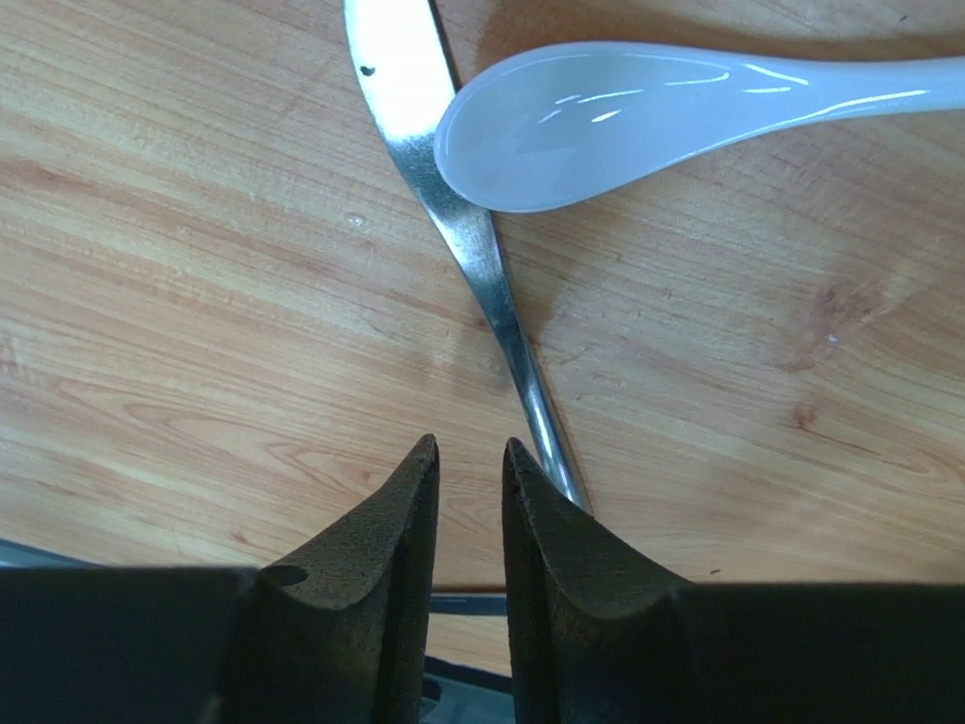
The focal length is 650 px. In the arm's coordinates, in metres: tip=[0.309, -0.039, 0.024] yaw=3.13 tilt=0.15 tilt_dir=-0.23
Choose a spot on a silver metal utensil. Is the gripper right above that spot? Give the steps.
Silver metal utensil: pixel (395, 41)
Where the gripper would land: (481, 393)
Error right in the image ≈ -0.013 m
Error up in the image ≈ 0.084 m
Image right, in the arm's axes = (cos(yaw), sin(yaw)) = (cos(3.13), sin(3.13)) = (-1.000, 0.012)
Image up, in the arm's axes = (-sin(yaw), cos(yaw)) = (-0.012, -1.000)
Move = error right * image right + error up * image up = -0.013 * (-1.000, 0.012) + 0.084 * (-0.012, -1.000) = (0.012, -0.084) m
Goal = tip + move = (0.309, -0.039) + (0.012, -0.084) = (0.321, -0.123) m
Length of the move = sqrt(0.012^2 + (-0.084)^2) = 0.085 m
Lined up (within 0.02 m)? 0.085 >= 0.02, so no
